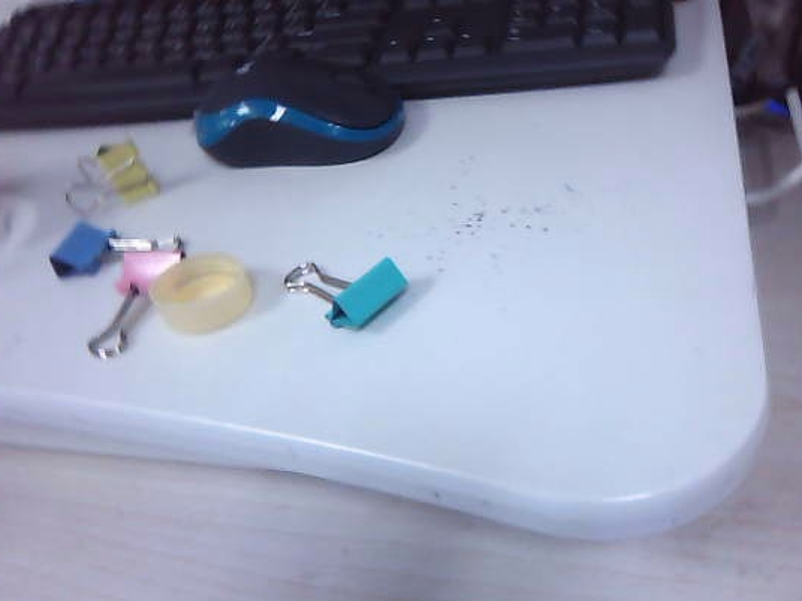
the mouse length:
9 centimeters
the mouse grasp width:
5 centimeters
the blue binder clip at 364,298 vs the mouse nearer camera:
The blue binder clip
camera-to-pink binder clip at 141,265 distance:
26 centimeters
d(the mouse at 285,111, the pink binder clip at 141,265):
9 centimeters
